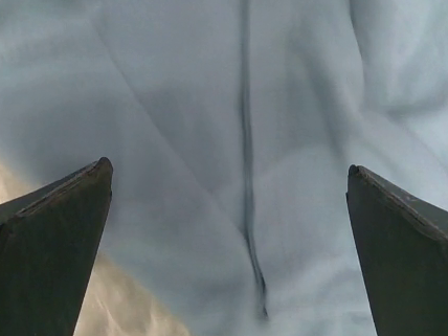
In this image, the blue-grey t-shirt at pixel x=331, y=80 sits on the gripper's right.
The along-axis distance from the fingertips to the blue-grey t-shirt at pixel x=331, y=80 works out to 8 centimeters.
